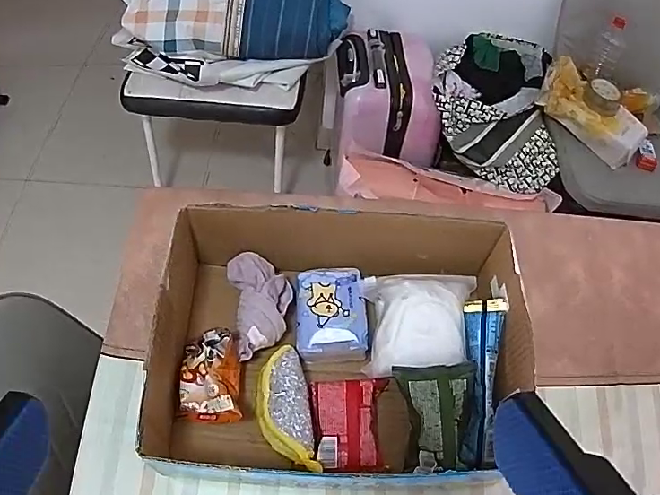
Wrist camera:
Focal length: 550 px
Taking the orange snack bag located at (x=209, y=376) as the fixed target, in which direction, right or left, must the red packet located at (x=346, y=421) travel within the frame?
left

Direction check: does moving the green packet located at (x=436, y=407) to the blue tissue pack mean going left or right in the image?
left

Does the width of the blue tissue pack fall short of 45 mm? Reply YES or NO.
NO.

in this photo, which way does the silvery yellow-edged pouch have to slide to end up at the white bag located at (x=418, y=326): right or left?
right

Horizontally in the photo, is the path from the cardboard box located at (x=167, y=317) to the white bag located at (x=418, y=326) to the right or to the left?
right

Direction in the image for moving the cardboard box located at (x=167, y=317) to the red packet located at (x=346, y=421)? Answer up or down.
down

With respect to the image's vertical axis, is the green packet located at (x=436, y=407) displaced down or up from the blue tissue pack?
down

